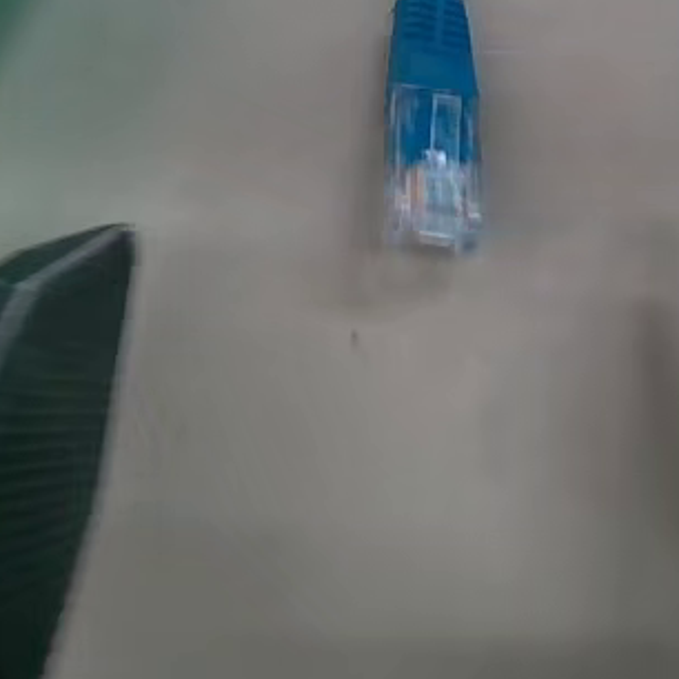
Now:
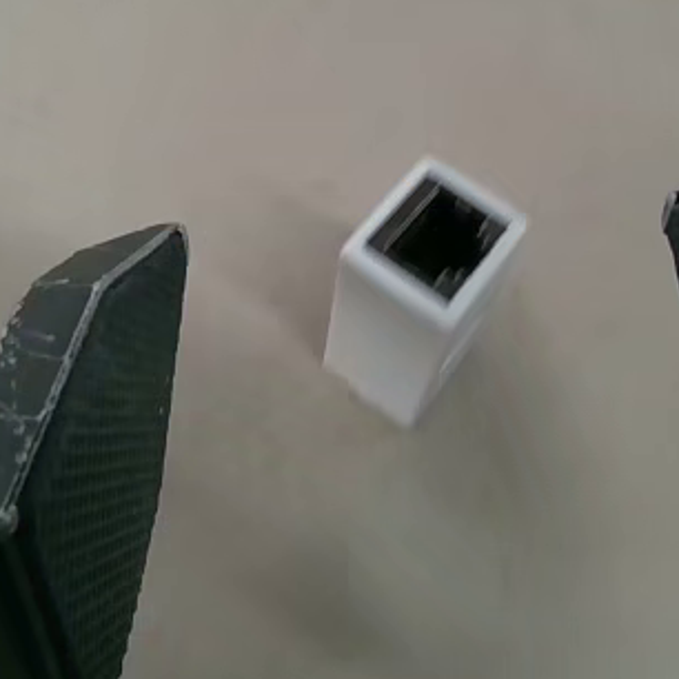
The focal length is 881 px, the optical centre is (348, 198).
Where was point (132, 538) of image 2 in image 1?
on the gripper
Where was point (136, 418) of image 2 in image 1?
on the gripper
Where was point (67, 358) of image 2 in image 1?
on the gripper
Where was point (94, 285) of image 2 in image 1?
on the gripper
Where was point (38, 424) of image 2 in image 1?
on the gripper
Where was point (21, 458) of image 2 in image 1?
on the gripper
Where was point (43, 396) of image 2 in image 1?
on the gripper
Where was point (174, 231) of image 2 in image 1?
on the gripper
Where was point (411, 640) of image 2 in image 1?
out of view
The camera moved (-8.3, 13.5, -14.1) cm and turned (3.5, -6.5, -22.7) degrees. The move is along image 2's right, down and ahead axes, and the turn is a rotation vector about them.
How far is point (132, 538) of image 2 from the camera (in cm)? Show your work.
Same point in image 1: it moves with the camera, so can't triangulate
Depth by eye ≈ 7.8 cm
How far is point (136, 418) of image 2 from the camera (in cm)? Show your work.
Same point in image 1: it moves with the camera, so can't triangulate
Depth by eye ≈ 8.2 cm
